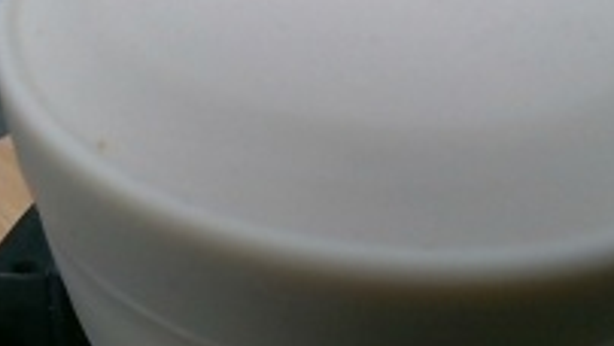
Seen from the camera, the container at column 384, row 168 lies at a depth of 4.7 centimetres.
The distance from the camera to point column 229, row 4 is 5.7 centimetres.
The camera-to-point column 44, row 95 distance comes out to 4.9 centimetres.
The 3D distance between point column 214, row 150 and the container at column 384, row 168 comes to 1.2 centimetres.
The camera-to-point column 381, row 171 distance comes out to 4.7 centimetres.
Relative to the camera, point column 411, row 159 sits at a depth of 4.7 centimetres.
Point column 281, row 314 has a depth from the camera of 4.6 centimetres.
